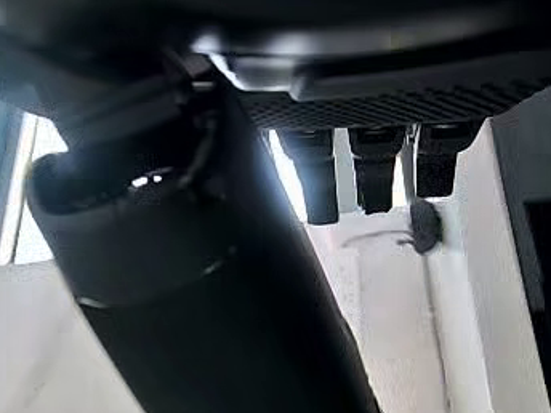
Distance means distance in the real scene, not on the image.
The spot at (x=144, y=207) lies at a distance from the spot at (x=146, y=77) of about 0.014 m.
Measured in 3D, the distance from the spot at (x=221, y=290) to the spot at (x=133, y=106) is 0.022 m.
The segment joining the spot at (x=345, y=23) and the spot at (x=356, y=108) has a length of 0.031 m.
